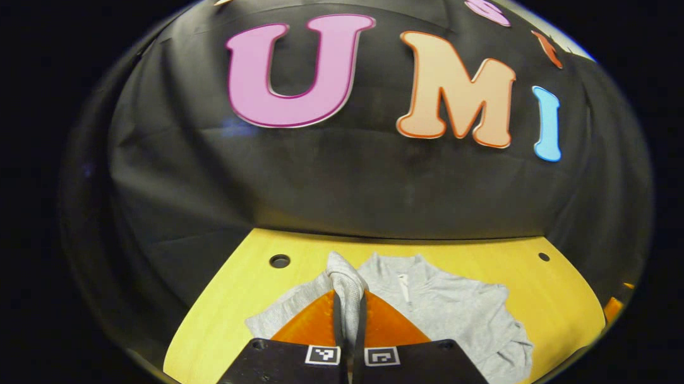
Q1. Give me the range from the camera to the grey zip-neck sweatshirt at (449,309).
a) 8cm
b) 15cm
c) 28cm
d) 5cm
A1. c) 28cm

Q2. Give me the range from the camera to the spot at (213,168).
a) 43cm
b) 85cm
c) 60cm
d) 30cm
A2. a) 43cm

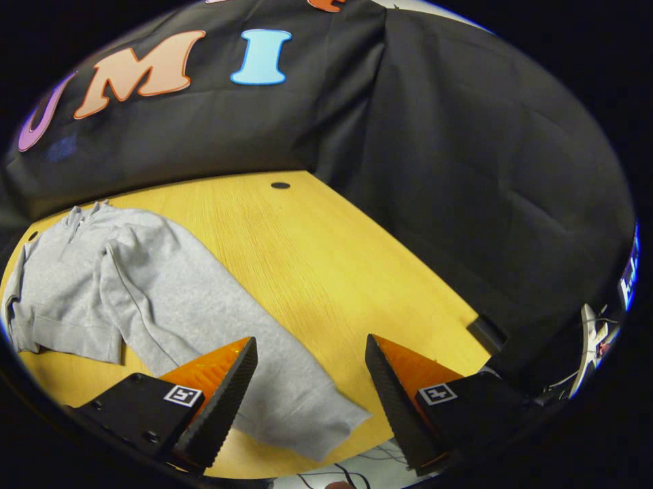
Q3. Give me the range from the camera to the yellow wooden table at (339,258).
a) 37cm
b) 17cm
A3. a) 37cm

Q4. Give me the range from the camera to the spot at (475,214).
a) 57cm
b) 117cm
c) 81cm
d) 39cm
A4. a) 57cm

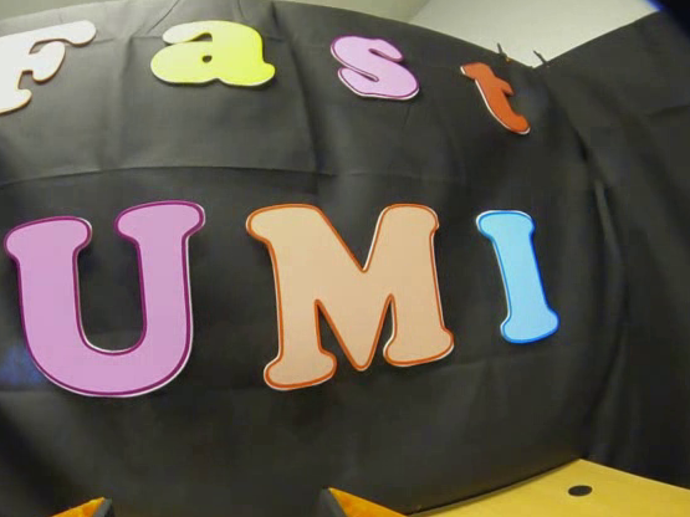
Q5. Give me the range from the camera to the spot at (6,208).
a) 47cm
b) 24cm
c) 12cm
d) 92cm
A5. a) 47cm

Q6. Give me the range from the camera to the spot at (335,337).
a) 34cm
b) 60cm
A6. b) 60cm

